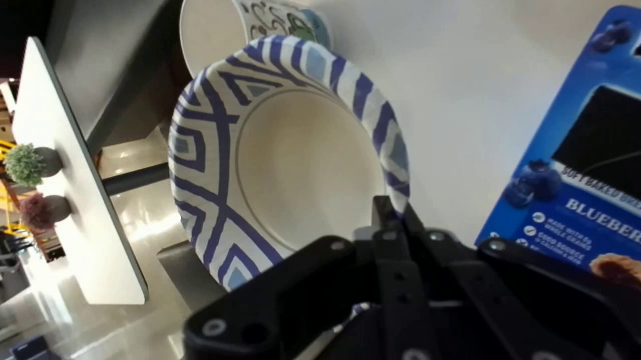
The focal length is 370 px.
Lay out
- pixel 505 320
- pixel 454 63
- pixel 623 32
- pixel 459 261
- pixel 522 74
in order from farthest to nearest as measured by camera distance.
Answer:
pixel 454 63 > pixel 522 74 > pixel 623 32 > pixel 459 261 > pixel 505 320

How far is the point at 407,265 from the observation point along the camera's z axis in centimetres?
10.1

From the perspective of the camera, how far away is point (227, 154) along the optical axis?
22.1cm

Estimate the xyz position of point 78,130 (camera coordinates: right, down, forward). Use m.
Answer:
(-0.562, -0.117, 0.846)

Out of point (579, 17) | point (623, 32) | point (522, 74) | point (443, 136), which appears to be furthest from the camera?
point (443, 136)

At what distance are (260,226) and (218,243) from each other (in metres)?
0.03

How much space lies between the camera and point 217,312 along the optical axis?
8.9 centimetres

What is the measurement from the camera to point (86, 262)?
1113mm

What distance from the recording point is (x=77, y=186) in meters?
0.94

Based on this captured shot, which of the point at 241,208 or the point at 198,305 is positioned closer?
the point at 241,208

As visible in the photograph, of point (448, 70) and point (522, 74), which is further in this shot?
point (448, 70)

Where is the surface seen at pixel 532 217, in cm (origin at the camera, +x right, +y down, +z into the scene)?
(13.4, 2.3, 23.5)

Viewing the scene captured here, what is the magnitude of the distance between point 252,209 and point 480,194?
0.587 feet

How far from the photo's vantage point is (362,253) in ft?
0.41

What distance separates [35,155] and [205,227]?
96.2cm

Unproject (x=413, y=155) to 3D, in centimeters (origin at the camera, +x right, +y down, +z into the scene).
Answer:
(7.8, -2.3, 31.9)

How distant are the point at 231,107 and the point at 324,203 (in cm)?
7.8

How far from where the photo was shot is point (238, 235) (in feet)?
0.75

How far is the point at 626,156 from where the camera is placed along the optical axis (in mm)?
195

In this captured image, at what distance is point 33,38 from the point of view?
0.83 metres

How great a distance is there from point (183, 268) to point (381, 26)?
4.090ft

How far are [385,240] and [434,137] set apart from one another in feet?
0.65
